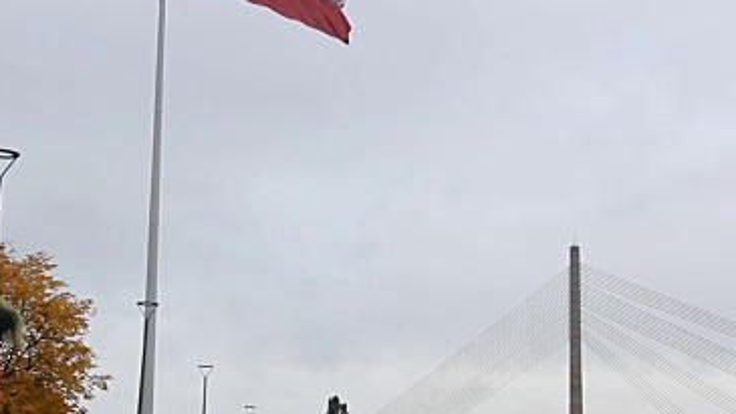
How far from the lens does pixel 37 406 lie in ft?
128

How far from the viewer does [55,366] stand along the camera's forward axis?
1598 inches

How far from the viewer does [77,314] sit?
42.5m

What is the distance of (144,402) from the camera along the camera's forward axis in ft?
87.8

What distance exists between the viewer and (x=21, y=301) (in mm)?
41352

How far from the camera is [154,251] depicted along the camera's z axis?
89.7 ft

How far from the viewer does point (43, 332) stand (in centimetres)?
4138

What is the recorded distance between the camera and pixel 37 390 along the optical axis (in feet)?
130

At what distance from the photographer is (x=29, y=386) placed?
129ft
